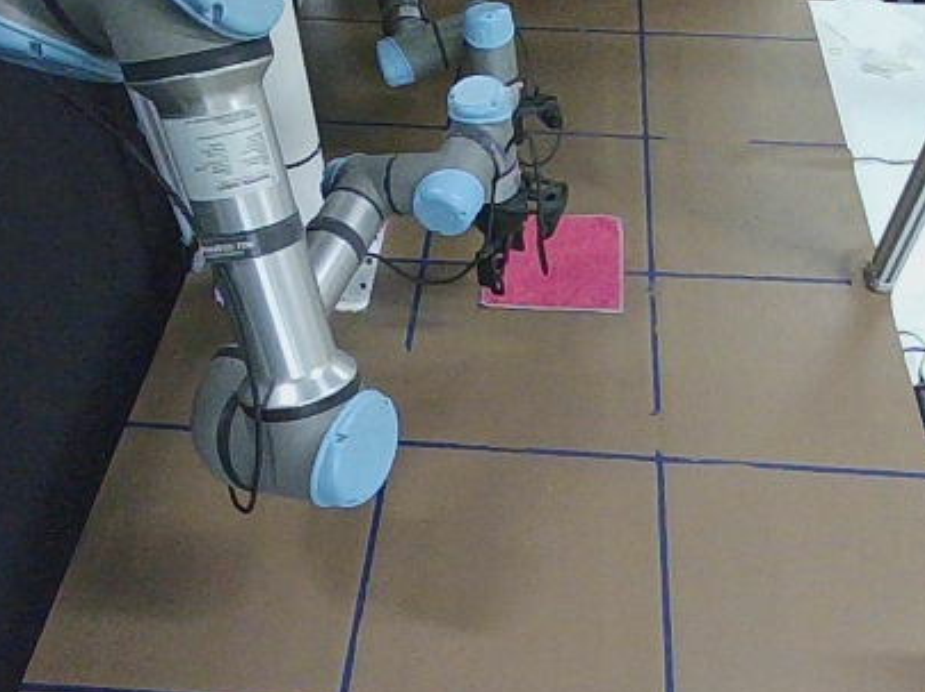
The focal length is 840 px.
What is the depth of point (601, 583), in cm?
111.7
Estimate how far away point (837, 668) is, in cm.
105.2
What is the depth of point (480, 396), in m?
1.302
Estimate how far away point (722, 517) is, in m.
1.176
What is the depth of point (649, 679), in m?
1.041
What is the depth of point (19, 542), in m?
1.186
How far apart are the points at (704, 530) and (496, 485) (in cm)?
29.7
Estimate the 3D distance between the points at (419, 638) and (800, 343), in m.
0.785
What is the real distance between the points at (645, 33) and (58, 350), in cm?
145.6
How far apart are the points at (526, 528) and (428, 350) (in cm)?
36.7
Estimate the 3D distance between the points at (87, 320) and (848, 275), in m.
1.256
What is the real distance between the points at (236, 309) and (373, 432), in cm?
16.9
